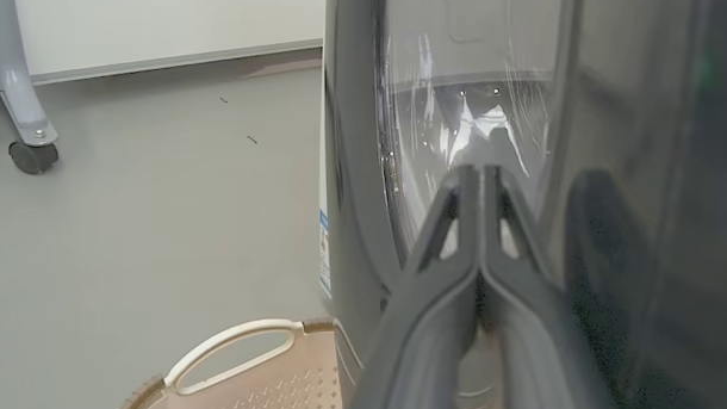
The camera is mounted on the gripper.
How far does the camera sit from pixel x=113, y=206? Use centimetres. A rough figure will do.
82 cm
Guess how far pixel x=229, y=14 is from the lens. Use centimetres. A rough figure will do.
117 cm
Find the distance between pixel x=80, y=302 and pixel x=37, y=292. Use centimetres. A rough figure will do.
5 cm
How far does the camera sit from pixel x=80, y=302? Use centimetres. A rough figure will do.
68 cm
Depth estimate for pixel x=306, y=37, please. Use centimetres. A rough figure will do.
129 cm
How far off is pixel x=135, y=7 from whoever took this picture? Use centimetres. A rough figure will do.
108 cm
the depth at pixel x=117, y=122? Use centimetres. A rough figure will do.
98 cm
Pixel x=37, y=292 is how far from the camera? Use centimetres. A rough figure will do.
69 cm
